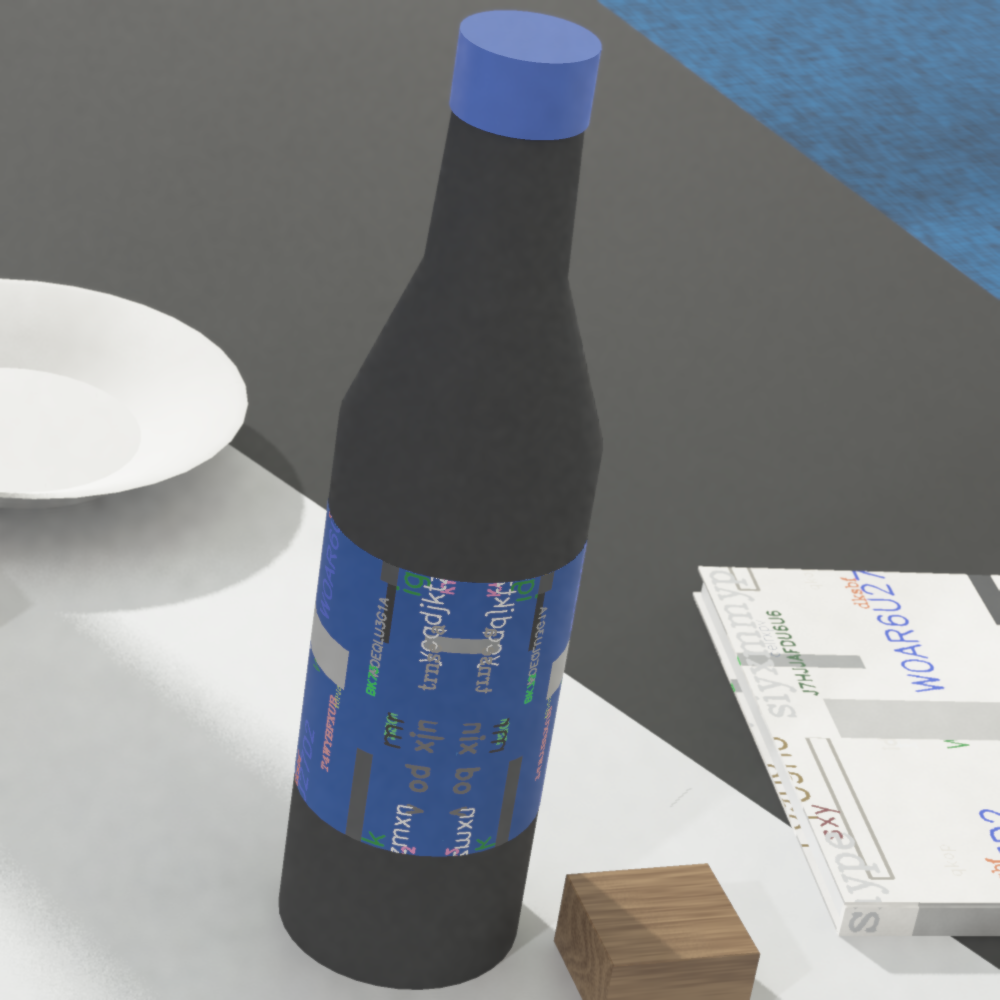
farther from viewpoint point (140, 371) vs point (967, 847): Point (140, 371)
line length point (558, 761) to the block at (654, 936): 4.1 inches
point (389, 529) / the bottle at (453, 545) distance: 0.6 inches
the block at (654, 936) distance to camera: 26.4 inches
